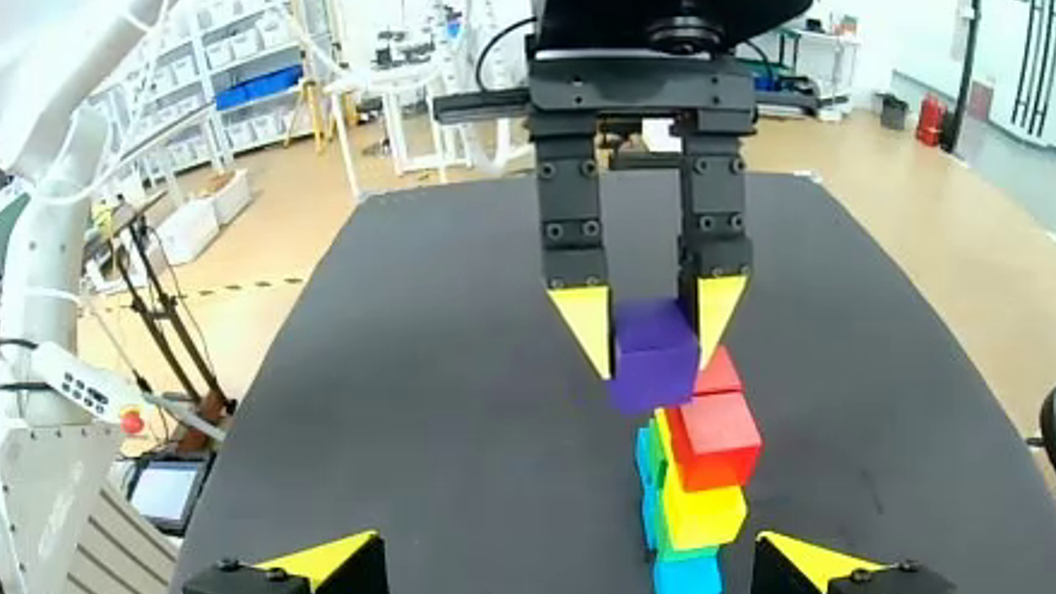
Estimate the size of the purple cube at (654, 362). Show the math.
Physical size ≈ 4.0 cm
Opposite edges: (654, 301), (654, 407)
Apparent size = 407 - 301 = 106 px
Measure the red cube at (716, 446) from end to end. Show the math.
Physical size ≈ 4.0 cm
Opposite edges: (708, 395), (724, 487)
Apparent size = √((724 - 708)² + (487 - 395)²) = 93 px
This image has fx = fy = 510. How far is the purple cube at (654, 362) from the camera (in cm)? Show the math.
Distance = focal length × physical size / apparent size = 510 × 4.0 / 106 = 19.2 cm
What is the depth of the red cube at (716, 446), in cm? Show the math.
Distance = focal length × physical size / apparent size = 510 × 4.0 / 93 = 21.9 cm
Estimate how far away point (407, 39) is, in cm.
209.9
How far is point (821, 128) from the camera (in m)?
3.46
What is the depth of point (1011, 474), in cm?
29.4
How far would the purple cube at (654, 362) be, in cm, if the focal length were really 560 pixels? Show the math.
Distance = focal length × physical size / apparent size = 560 × 4.0 / 106 = 21.1 cm
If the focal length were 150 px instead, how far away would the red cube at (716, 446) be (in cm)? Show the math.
Distance = focal length × physical size / apparent size = 150 × 4.0 / 93 = 6.5 cm
